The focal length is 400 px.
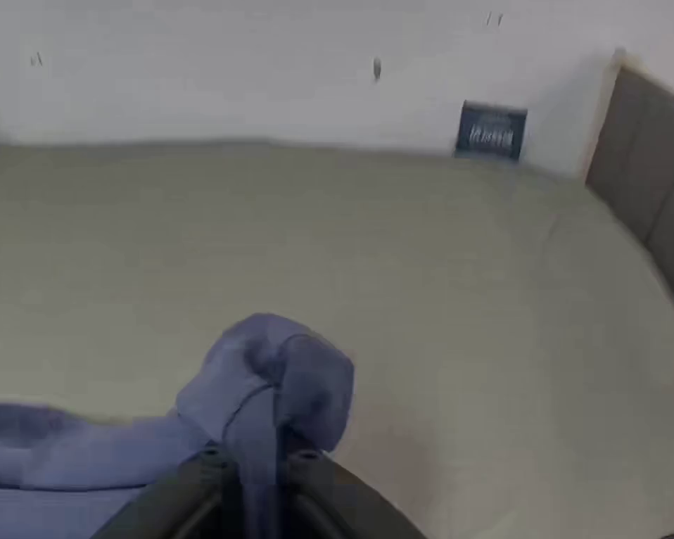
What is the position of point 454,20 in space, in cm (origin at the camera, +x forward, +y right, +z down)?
(78.2, 29.0, -55.6)

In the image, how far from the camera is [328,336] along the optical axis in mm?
504

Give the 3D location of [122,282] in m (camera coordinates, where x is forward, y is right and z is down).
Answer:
(0.548, -0.324, 0.021)

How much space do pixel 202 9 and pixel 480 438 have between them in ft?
3.26

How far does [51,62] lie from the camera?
0.83 m

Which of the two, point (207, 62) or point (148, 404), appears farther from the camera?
point (207, 62)

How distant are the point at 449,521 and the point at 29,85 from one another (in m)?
1.41

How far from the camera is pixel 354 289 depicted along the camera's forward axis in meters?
0.57

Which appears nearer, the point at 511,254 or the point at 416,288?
the point at 416,288

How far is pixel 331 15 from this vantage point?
79.2cm

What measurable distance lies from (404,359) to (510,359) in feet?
0.46

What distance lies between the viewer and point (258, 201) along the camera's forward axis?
0.74 metres

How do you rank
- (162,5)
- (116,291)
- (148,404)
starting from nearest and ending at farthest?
(148,404)
(116,291)
(162,5)

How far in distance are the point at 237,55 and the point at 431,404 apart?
0.86 metres

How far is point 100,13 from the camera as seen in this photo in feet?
2.50

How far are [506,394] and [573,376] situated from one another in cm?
10.7

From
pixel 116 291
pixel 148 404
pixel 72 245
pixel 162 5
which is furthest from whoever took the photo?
pixel 162 5

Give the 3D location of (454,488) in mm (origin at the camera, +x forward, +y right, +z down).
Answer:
(363, 127, 221)

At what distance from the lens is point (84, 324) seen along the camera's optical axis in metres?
0.48

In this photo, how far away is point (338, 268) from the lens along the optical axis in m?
0.60

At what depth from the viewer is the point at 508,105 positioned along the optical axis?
903 mm

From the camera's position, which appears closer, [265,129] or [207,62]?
[207,62]

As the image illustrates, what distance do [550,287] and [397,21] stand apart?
25.46 inches
